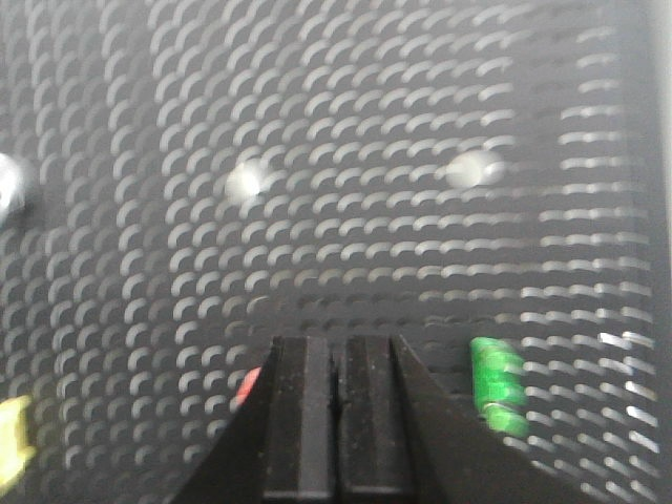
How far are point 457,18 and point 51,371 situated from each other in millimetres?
343

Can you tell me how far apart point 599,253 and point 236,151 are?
237 mm

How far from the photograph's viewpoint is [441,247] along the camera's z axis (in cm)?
32.8

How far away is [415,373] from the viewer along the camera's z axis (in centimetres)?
9.3

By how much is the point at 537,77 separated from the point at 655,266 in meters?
0.140

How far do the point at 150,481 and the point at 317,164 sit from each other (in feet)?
0.765

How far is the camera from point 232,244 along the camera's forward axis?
33.3cm

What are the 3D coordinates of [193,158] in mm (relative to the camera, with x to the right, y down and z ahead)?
(-89, -49, 330)

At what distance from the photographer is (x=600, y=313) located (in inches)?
12.83

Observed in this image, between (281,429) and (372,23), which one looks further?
(372,23)

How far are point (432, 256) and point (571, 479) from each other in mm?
165

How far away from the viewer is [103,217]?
1.092 feet

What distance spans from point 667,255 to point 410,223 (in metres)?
0.161

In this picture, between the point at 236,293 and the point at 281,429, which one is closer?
the point at 281,429

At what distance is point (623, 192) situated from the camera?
1.071ft

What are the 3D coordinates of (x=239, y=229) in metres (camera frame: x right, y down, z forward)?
(-0.060, -0.004, 0.333)

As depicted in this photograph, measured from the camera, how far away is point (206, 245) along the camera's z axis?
333 millimetres

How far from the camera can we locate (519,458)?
2.65 inches

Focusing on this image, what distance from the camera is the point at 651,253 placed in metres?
0.326

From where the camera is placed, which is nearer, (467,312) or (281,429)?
(281,429)

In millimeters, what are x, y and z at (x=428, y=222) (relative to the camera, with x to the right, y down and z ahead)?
(60, -8, 328)
